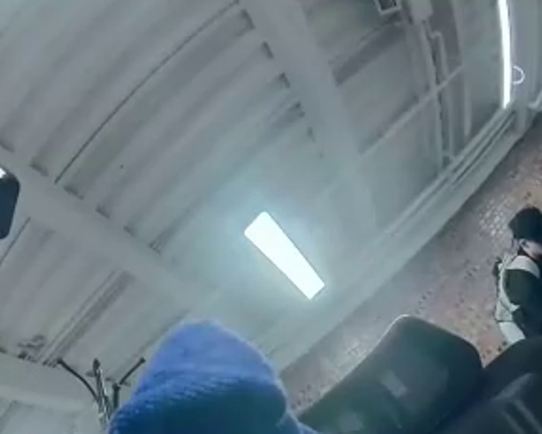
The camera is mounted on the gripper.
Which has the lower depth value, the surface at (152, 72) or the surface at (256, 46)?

The surface at (152, 72)

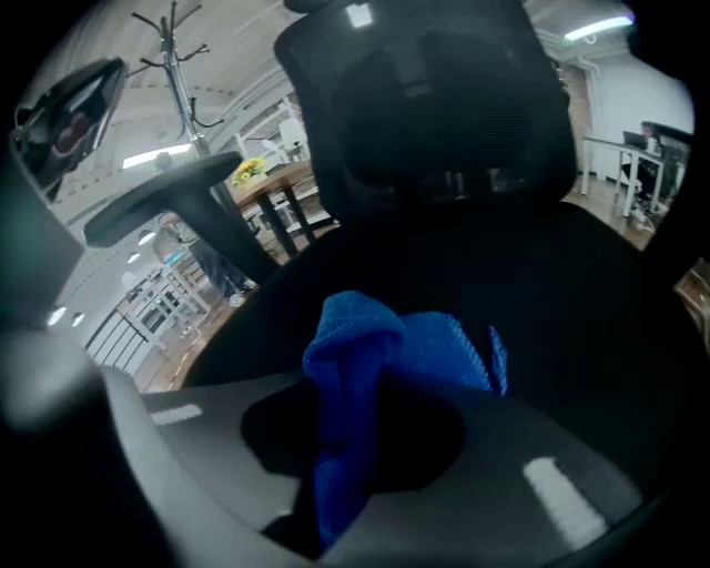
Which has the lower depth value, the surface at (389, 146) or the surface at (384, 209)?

The surface at (389, 146)

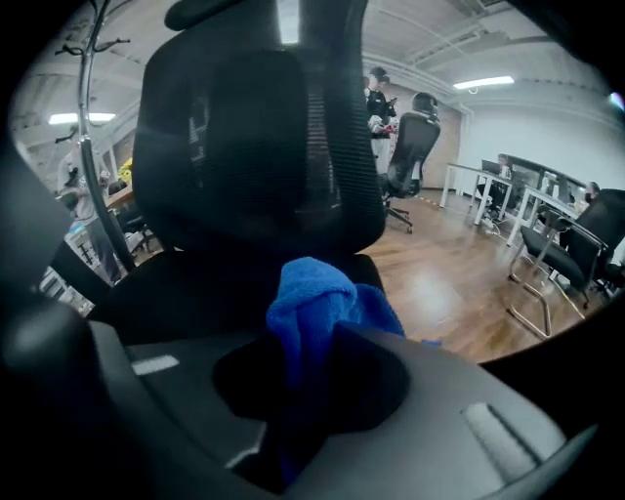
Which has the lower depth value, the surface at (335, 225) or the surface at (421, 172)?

The surface at (335, 225)

